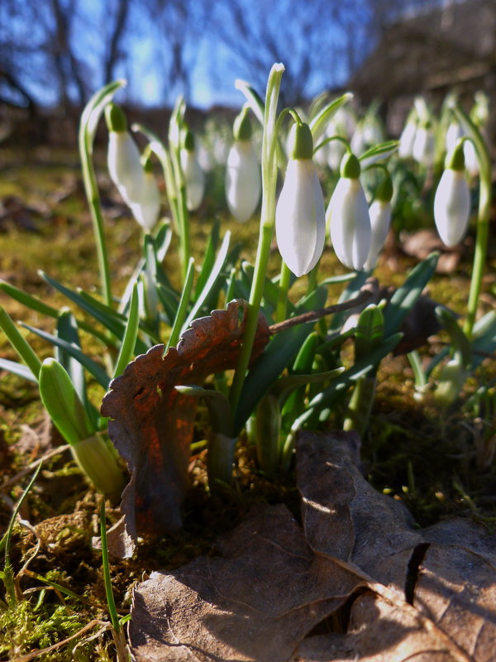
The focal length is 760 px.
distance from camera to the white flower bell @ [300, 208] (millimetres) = 130
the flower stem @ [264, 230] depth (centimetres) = 13.8
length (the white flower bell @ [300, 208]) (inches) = 1.0
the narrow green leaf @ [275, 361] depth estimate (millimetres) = 153
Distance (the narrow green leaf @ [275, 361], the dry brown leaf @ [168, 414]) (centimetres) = 2.4
